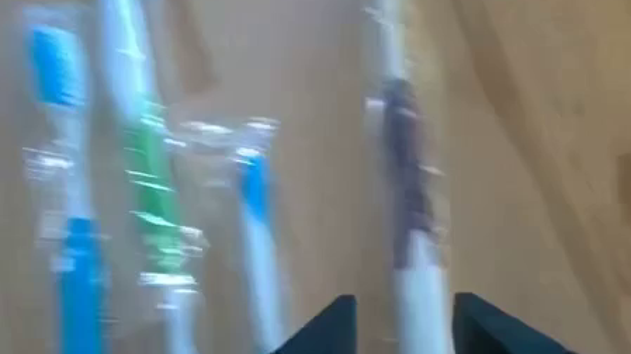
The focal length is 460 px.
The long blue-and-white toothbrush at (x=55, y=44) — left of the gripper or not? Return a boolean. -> True
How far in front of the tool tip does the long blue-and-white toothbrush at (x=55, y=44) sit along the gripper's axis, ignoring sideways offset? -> Roughly 2.8 inches ahead of the tips.
